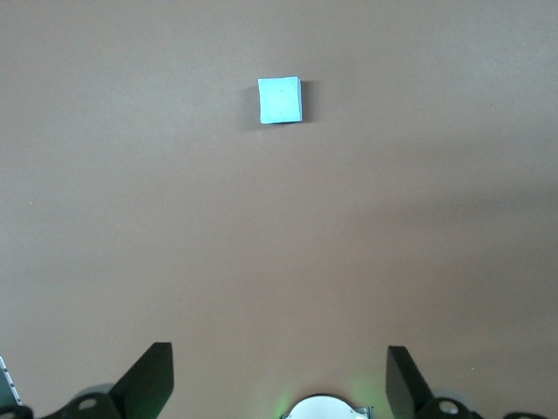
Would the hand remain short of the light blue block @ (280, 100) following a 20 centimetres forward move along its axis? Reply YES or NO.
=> YES
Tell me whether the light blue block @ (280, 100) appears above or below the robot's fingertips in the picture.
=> above
